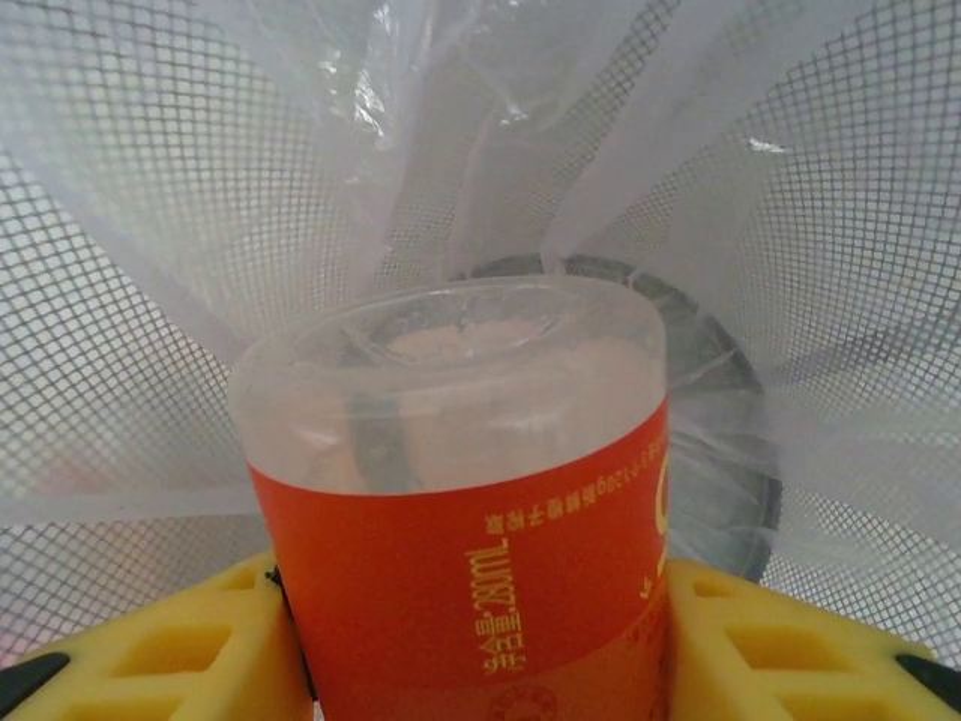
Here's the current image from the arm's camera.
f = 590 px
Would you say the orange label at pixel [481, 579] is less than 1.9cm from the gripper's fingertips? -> nope
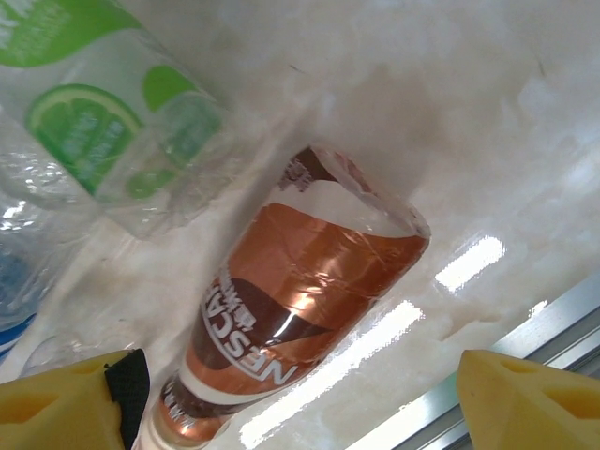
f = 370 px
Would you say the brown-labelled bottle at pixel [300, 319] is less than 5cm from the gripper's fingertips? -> yep
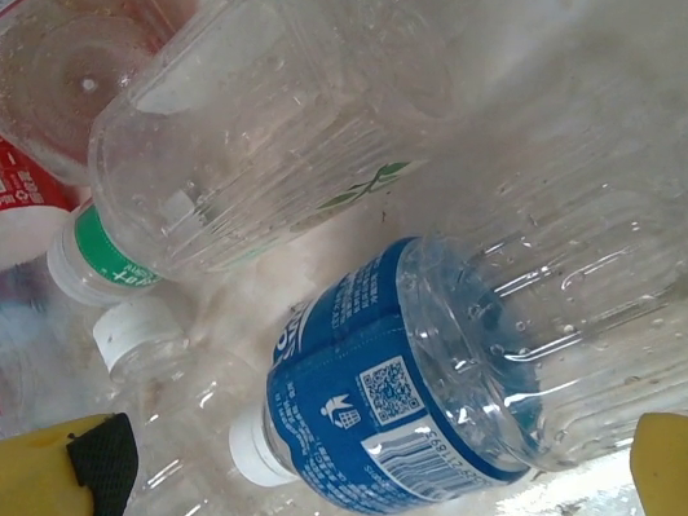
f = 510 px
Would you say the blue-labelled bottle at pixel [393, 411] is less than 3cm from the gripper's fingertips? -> yep
